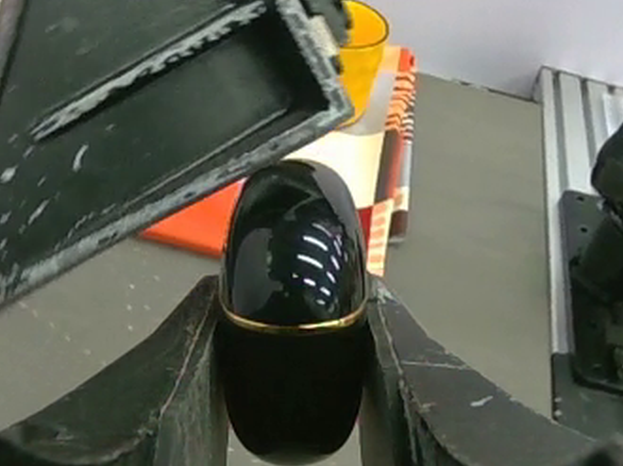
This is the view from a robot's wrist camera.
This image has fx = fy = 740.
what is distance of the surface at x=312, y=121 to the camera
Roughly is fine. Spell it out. thirteen centimetres
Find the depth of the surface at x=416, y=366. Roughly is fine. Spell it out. ten centimetres
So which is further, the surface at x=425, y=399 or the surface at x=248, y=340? the surface at x=248, y=340
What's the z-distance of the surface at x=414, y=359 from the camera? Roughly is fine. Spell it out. ten centimetres
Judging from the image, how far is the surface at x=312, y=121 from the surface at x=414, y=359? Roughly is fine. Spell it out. five centimetres
